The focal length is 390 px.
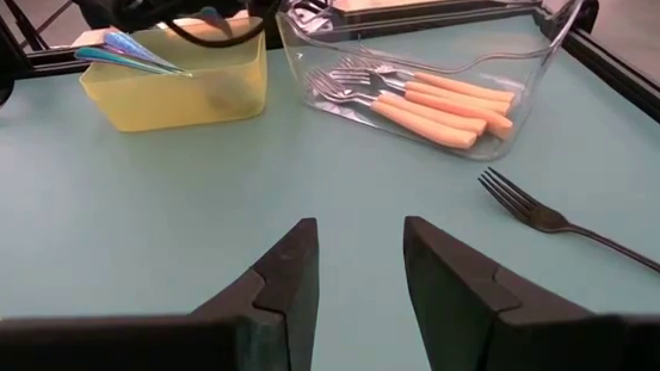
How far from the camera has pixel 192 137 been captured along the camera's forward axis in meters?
0.403

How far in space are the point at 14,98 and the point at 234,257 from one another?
1.420 feet

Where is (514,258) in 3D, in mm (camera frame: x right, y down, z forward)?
(128, 50, 272)

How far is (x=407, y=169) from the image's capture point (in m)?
0.344

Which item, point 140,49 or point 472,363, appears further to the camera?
point 140,49

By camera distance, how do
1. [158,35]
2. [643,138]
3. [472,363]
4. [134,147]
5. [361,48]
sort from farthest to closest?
[361,48] > [158,35] > [134,147] > [643,138] > [472,363]

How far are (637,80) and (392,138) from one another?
25.1cm

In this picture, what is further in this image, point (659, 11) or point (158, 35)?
point (659, 11)

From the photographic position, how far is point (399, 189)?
328 millimetres

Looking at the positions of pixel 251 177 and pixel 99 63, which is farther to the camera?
pixel 99 63

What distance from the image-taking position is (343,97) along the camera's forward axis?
16.53 inches

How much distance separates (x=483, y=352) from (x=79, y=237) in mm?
343

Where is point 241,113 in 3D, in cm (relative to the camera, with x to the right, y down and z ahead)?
(-9.6, -7.8, 41.4)

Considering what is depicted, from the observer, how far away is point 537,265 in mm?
267

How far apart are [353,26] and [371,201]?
30.9cm

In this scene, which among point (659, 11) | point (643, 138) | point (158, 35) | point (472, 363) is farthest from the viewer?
point (659, 11)

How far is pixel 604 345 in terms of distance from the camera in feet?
0.132

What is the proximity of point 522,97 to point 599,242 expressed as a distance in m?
0.185

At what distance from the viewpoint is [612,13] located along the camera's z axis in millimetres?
2403

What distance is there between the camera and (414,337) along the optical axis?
23.9 cm

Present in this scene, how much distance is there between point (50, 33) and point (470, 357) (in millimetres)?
3318

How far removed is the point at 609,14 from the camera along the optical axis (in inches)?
94.29

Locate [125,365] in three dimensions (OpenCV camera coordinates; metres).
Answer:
(-0.019, 0.017, 0.035)
